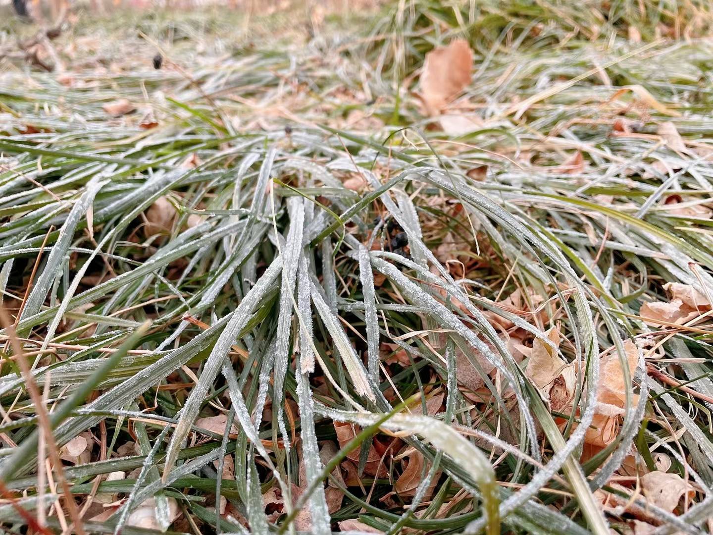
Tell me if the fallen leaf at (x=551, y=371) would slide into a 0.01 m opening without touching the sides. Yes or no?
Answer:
no
